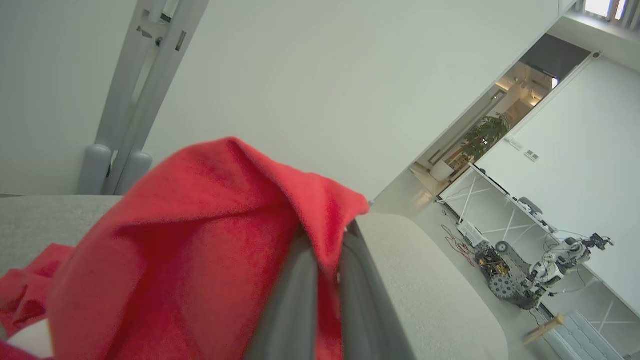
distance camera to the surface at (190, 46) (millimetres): 419
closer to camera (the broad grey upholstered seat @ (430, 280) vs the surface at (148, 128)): surface at (148, 128)
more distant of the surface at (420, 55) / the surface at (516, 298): surface at (516, 298)
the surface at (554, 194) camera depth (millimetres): 2690
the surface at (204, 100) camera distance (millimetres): 497
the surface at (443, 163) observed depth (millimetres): 4015
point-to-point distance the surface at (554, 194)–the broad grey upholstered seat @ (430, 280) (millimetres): 3204
